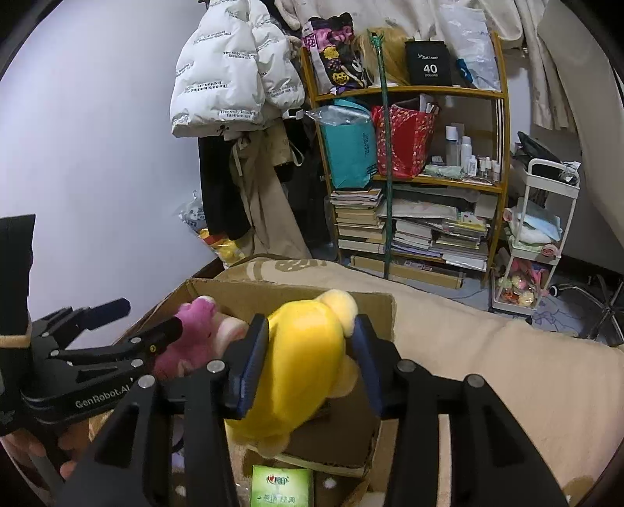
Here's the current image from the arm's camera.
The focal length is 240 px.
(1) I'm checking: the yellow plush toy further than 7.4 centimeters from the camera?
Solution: yes
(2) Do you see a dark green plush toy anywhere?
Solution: no
